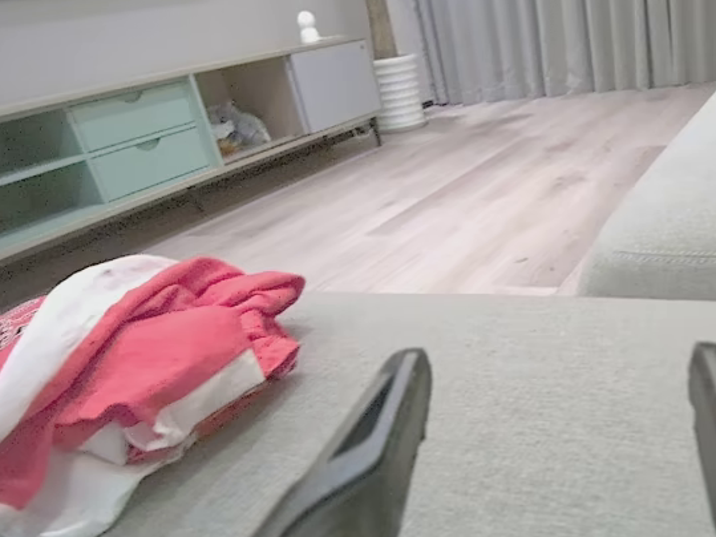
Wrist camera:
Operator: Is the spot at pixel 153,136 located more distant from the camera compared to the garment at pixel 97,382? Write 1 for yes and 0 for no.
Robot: 1
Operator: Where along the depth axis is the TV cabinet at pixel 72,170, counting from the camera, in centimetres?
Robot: ~229.5 centimetres
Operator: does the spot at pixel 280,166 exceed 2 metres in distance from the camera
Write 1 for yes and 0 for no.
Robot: 1
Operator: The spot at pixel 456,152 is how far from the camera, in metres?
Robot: ~2.809 metres
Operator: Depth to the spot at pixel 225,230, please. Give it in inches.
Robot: ~94.2 inches
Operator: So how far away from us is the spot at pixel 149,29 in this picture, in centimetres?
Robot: ~276.7 centimetres
